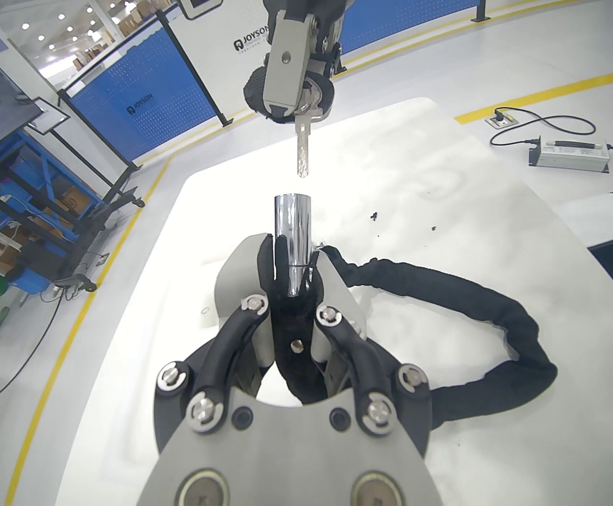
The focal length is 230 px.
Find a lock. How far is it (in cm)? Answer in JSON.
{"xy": [294, 215], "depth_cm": 12.2}
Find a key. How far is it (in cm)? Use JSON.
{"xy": [302, 147], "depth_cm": 15.5}
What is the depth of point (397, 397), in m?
0.07
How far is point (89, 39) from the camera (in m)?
2.48
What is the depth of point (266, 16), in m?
2.02
